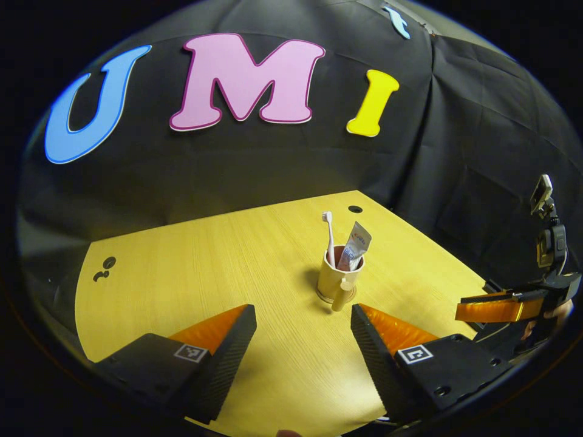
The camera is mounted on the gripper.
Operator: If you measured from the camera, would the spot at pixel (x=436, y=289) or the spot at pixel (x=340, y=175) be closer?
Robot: spot at pixel (x=436, y=289)
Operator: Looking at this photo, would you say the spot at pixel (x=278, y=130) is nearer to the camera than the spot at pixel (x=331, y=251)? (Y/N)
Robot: N
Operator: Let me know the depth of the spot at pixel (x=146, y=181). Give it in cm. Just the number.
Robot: 38.4
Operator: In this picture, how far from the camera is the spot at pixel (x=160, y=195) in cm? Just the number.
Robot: 43.6
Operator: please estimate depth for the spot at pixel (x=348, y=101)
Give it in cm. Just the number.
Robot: 48.0
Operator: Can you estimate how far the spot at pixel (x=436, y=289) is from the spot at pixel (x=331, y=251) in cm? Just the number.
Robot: 31.5
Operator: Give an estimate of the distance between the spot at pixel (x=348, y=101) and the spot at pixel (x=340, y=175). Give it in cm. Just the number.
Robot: 31.5
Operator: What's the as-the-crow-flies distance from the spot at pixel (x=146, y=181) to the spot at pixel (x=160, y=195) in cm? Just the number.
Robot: 6.6
